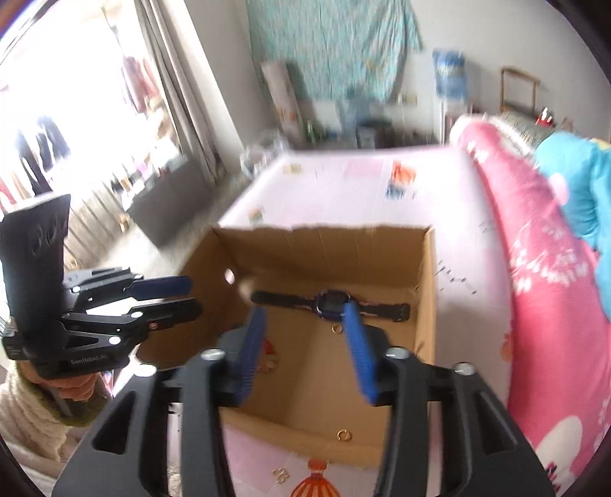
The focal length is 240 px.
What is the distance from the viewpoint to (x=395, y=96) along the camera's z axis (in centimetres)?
145.2

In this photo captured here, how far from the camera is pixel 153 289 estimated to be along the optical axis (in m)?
0.17

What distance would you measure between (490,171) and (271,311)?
535mm

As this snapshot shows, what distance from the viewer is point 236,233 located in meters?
0.33

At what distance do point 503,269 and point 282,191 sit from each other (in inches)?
19.43

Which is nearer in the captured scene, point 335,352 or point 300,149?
point 335,352

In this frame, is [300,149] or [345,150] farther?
[300,149]

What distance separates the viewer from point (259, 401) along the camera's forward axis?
0.25m

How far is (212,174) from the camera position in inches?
69.47

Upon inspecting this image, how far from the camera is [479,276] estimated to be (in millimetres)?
264

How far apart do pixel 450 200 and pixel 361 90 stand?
65.31 inches

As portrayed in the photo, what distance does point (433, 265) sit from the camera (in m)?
0.19

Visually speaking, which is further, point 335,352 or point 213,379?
point 335,352

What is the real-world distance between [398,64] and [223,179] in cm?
170.0

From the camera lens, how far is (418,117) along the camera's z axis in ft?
4.96

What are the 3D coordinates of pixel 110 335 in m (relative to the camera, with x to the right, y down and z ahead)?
(-0.119, 0.051, 0.102)

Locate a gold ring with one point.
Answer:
[343,435]

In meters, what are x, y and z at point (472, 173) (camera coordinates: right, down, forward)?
(0.367, -0.172, 0.392)
